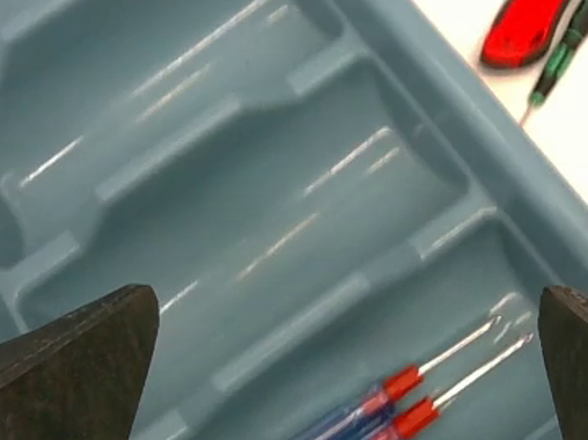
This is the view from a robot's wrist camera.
Input: Which way should the gripper move sideways to line up with the teal-blue four-compartment plastic tray at <92, 43>, left or right?
Output: Left.
Input: Will moving the gripper forward by 0.1 metres overshoot the teal-blue four-compartment plastic tray at <92, 43> at the fingertips? Reply YES or NO.
Output: NO.
